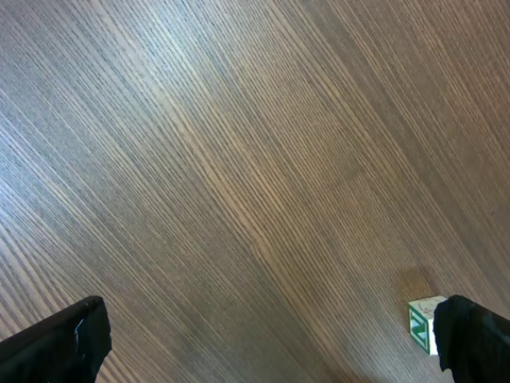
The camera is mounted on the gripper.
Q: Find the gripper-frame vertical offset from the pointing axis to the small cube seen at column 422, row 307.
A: down 124 mm
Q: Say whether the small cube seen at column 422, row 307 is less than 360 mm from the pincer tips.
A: yep
